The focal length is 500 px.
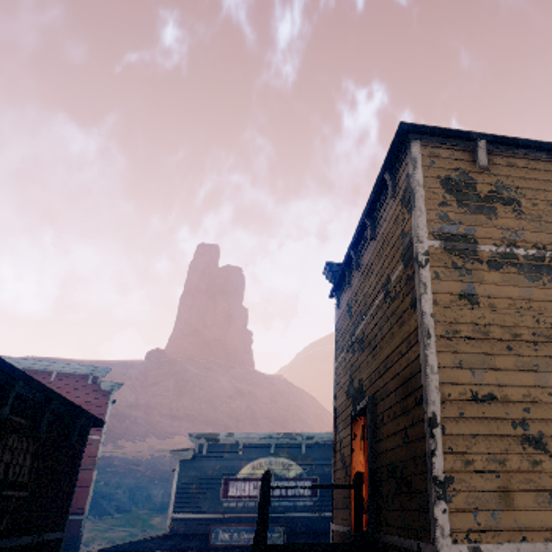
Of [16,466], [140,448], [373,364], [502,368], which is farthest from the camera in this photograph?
[140,448]

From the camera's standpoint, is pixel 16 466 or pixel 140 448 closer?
pixel 16 466

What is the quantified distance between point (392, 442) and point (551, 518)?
263cm

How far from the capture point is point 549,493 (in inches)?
241

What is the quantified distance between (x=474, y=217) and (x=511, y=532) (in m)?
4.38

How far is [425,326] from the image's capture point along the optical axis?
6.88m

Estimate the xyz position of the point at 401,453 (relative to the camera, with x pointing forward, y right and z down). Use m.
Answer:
(7.58, 1.94, 2.64)

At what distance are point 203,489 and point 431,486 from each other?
24396mm

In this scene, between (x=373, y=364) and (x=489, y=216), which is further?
(x=373, y=364)

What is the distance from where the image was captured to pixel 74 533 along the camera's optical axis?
99.7 feet

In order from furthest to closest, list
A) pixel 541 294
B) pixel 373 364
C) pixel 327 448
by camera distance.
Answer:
pixel 327 448 → pixel 373 364 → pixel 541 294

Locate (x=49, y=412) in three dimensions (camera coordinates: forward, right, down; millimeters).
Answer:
(9444, -3622, 2216)

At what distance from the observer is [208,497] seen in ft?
92.6

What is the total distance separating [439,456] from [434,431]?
0.30 meters

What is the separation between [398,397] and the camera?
7.93 metres

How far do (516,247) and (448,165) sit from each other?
1773 millimetres

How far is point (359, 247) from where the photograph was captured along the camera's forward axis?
1222 cm

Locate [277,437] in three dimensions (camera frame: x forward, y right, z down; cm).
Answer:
(2860, 39, 867)

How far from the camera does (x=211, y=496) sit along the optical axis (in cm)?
2822

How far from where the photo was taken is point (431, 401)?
648cm

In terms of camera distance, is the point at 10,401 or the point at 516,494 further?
the point at 10,401

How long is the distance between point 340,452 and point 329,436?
52.2 feet

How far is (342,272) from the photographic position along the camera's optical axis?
44.8 ft
